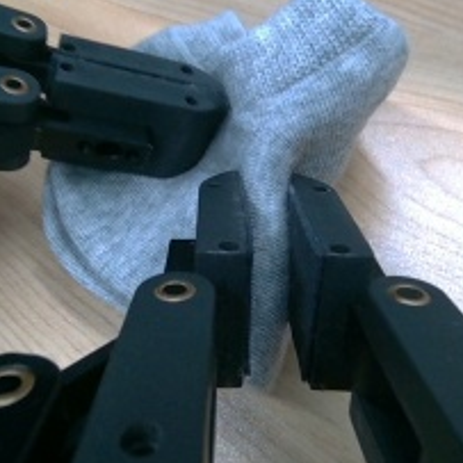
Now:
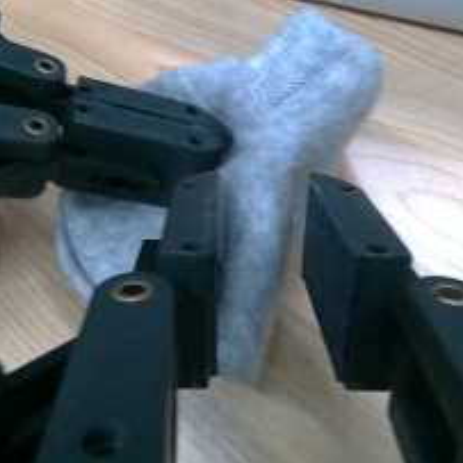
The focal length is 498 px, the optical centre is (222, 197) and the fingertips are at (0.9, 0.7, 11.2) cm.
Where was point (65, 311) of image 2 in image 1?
[60, 302]
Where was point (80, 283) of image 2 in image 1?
[72, 264]
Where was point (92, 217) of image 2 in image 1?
[83, 193]
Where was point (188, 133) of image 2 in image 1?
[183, 92]
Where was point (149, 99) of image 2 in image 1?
[139, 58]
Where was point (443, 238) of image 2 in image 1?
out of view
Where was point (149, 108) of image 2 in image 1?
[139, 67]
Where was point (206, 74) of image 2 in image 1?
[202, 33]
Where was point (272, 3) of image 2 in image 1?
out of view
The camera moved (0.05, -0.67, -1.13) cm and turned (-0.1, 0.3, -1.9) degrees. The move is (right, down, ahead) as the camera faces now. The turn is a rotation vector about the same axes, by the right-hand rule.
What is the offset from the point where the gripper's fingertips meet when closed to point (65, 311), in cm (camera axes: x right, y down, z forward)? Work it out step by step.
Match in image 1: (60, 302)
Lens distortion: small
Without the rotation = (60, 302) rotated by (0.1, -0.3, 1.9) degrees = (54, 296)
Disparity in y = 296 - 311 = -15 px
Pixels from centre = 296 - 197 = 99 px
Depth = (focal length * move down - pixels from centre * move ahead) / disparity = (498 * (-0.67) - 99 * (-1.13)) / (-15) = (-333.66 - (-111.87)) / (-15) = -221.79 / (-15) = 14.8 cm
Right of the camera = (x - centre x) * depth / focal length = (65 - 222) * 14.8 / 498 = -4.7 cm
Down from the camera = (y - centre y) * depth / focal length = (311 - 197) * 14.8 / 498 = 3.4 cm
Offset = (right, down, depth) - fingertips = (-4.7, 3.4, 14.8) - (0.9, 0.7, 11.2) = (-5.6, 2.7, 3.6) cm
Would closing now pinch that exact spot? no
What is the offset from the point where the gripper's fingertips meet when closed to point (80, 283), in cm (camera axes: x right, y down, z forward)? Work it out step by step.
Match in image 1: (72, 264)
Lens distortion: small
Without the rotation = (72, 264) rotated by (0.1, -0.3, 1.9) degrees = (67, 258)
Disparity in y = 258 - 283 = -25 px
Pixels from centre = 258 - 197 = 61 px
Depth = (focal length * move down - pixels from centre * move ahead) / disparity = (498 * (-0.67) - 61 * (-1.13)) / (-25) = (-333.66 - (-68.93)) / (-25) = -264.73 / (-25) = 10.6 cm
Right of the camera = (x - centre x) * depth / focal length = (80 - 222) * 10.6 / 498 = -3.0 cm
Down from the camera = (y - centre y) * depth / focal length = (283 - 197) * 10.6 / 498 = 1.8 cm
Offset = (right, down, depth) - fingertips = (-3.0, 1.8, 10.6) - (0.9, 0.7, 11.2) = (-3.9, 1.1, -0.6) cm
Would closing now pinch that exact spot? maybe
